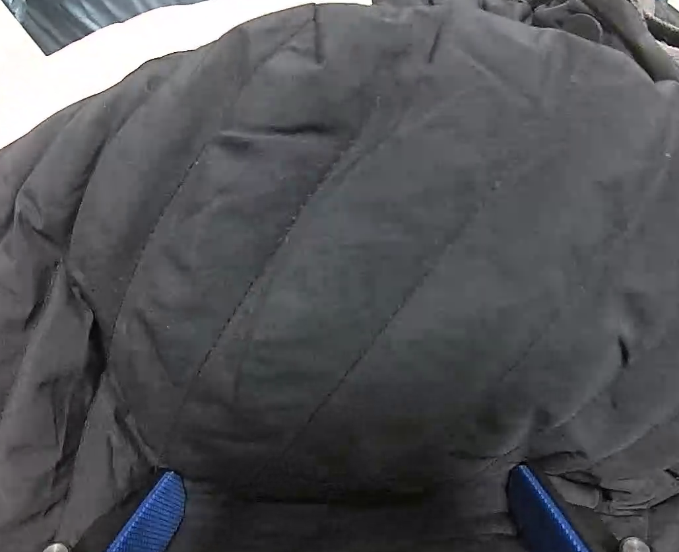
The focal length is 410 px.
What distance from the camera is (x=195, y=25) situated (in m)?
0.247

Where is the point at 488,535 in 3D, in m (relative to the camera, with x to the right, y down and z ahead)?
(0.043, 0.073, 0.093)

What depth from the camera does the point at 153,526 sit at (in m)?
0.083

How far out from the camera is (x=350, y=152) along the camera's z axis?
0.296 feet

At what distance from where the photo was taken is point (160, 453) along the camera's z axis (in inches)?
4.45

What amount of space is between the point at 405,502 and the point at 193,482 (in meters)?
0.069

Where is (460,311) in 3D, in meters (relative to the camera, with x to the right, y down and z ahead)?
(0.027, 0.008, 0.088)

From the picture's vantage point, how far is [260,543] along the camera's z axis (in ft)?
0.325

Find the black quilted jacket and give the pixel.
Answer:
(383, 237)

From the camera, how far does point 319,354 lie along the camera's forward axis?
0.308 ft

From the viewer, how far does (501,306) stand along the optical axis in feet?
0.284

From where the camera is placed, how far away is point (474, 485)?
0.345 ft
